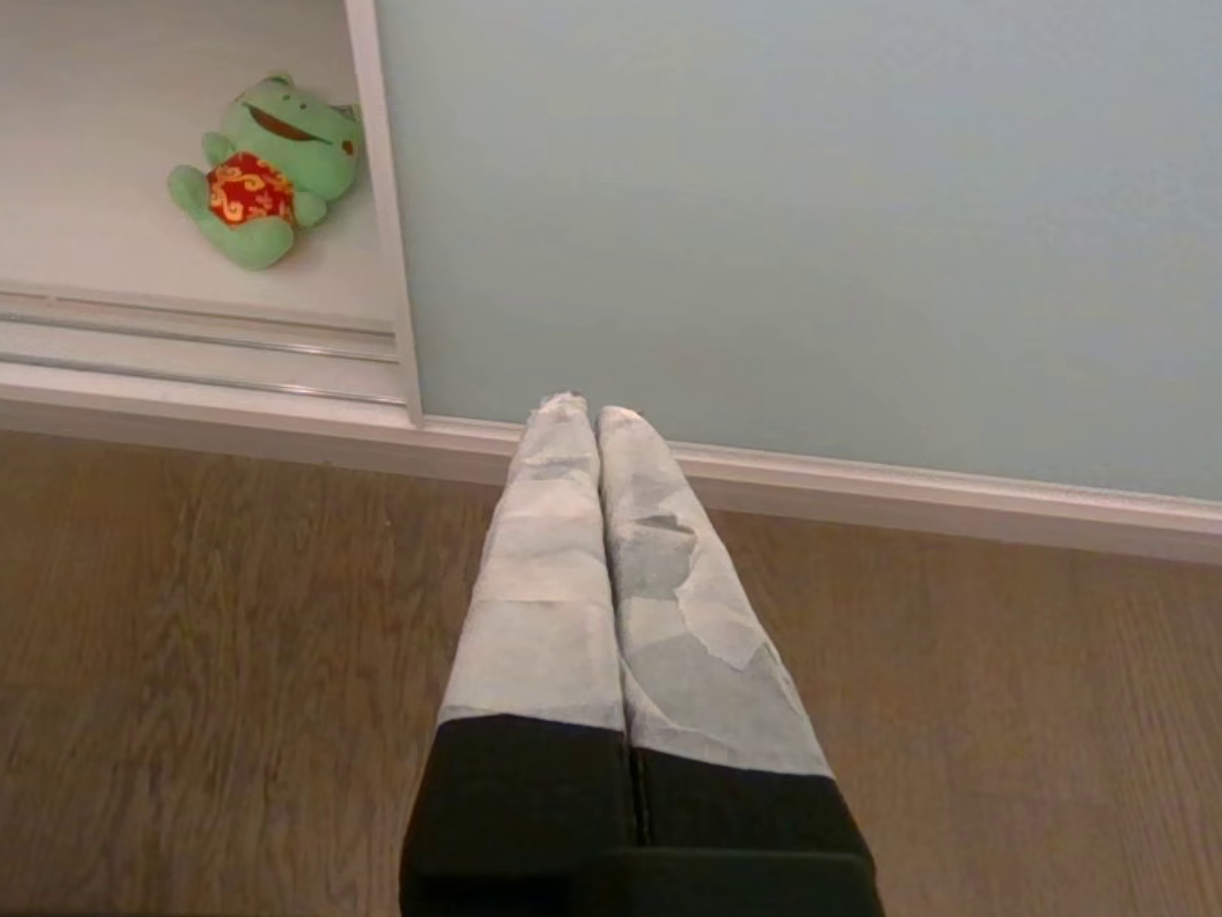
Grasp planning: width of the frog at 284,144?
15.6 cm
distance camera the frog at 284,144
72.2 cm
